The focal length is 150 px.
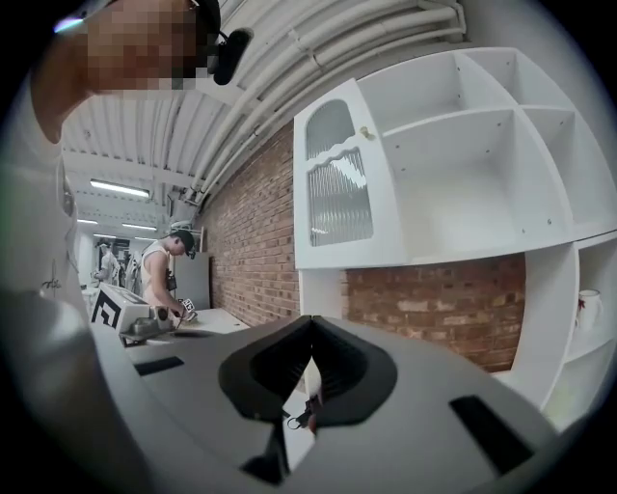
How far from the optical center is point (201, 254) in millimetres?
1824

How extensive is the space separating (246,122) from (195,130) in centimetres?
95.5

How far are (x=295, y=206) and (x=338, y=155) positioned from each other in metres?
0.20

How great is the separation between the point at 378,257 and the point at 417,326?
1.443 ft

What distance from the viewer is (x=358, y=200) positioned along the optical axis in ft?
1.07

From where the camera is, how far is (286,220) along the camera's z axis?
3.174 ft

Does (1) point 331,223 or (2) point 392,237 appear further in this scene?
(1) point 331,223

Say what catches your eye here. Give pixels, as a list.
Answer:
- ribbed-glass cabinet door (338, 187)

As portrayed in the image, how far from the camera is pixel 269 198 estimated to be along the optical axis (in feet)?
3.70

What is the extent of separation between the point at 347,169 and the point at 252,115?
1278 millimetres

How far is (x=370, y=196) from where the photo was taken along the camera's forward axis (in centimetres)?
30.2

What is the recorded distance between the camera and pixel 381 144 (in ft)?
0.94

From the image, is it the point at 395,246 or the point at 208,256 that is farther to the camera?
the point at 208,256

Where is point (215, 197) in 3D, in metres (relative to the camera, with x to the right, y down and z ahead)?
(-1.671, -0.841, 2.181)

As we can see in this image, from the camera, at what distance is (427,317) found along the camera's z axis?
438mm

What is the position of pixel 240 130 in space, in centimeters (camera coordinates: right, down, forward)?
(-68.6, -110.2, 109.6)

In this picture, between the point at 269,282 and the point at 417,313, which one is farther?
the point at 269,282

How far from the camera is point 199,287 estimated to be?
5.680 ft
